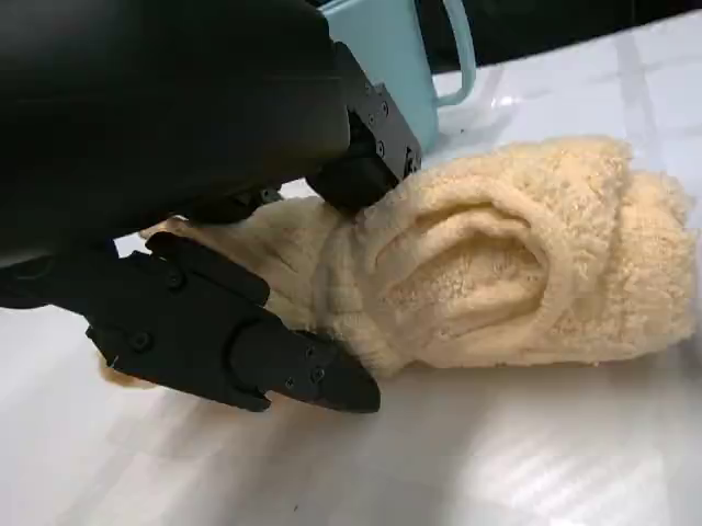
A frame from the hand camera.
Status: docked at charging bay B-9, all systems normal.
Where along the depth axis is point column 564, row 216, counting from the camera? Measure in cm. Number only.
Answer:
9.6
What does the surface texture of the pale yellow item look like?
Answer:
Fluffy and looped, like terry cloth
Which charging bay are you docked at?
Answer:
Bay B-9
Estimate the distance from the camera to the towel at column 494, row 274. Measure in cm. Number only.
Answer:
10.5
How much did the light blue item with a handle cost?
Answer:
I can't tell its price from the photo.
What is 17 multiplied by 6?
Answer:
102
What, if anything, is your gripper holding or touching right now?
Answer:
My gripper's fingers are around a bunched-up, cream-yellow cloth.
